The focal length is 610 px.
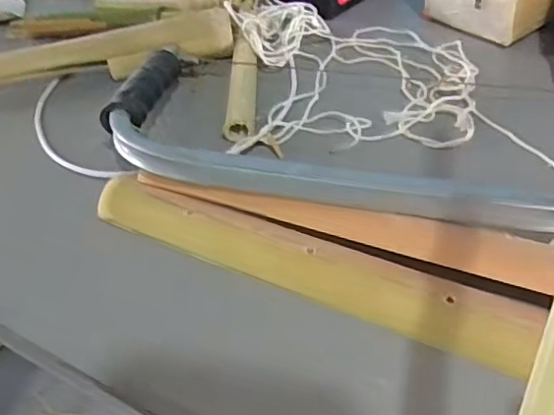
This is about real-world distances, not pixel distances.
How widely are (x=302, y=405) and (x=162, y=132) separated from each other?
23.1 cm

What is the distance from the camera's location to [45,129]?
0.449m

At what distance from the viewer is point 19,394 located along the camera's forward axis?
3.961 ft

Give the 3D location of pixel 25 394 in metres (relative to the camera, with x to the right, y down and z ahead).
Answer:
(-0.471, 0.351, 1.159)

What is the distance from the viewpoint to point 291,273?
0.307m

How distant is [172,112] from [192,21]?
0.083 m

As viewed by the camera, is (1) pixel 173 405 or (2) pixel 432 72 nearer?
(1) pixel 173 405

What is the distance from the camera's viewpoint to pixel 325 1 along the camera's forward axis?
1.680 feet

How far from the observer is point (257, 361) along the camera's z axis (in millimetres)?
283

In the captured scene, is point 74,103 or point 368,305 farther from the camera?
point 74,103

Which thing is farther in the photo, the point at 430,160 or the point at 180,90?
the point at 180,90

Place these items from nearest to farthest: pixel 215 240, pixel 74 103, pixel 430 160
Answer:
1. pixel 215 240
2. pixel 430 160
3. pixel 74 103

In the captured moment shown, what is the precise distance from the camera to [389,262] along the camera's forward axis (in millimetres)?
295

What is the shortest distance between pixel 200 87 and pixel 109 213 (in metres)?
0.169

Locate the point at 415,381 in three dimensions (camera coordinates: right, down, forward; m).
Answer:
(0.060, 0.076, 0.261)

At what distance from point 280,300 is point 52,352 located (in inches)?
4.47

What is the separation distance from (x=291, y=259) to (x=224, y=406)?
3.17 inches

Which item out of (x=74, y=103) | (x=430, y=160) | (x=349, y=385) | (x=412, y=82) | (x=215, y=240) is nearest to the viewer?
(x=349, y=385)

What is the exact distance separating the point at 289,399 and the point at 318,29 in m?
0.326

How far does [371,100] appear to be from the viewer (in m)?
0.425

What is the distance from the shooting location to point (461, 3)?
1.532ft

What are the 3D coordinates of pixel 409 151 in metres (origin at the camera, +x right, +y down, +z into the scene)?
(0.084, -0.035, 0.382)

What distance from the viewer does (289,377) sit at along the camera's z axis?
27.2cm
